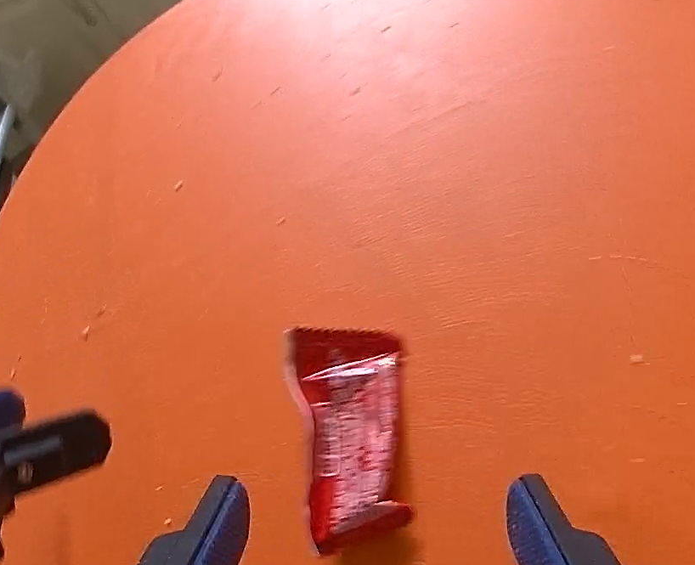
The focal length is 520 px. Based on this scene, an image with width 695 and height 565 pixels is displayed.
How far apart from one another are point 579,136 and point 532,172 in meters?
0.028

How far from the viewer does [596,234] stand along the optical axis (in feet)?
0.552

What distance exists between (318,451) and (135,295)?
0.398ft

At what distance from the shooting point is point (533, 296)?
0.543 ft

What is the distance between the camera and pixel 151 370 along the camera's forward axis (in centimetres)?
20.1

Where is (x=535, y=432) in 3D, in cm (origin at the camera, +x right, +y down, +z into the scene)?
(5.6, 4.4, 14.5)

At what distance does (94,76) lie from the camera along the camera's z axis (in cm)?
34.9

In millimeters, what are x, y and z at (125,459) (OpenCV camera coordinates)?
(-89, 67, 187)

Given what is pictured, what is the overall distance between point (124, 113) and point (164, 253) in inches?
5.28

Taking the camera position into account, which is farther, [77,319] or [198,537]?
[77,319]

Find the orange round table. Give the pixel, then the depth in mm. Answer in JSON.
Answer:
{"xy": [640, 172], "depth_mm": 174}

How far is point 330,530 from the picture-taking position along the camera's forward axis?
0.451 ft

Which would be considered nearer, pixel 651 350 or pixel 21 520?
pixel 651 350

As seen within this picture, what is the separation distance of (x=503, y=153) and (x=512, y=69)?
0.053 m

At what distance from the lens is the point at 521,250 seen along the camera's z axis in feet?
0.572

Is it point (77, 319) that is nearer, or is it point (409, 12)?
point (77, 319)

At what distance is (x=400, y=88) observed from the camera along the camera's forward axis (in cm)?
23.0

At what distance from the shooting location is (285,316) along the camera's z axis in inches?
7.54
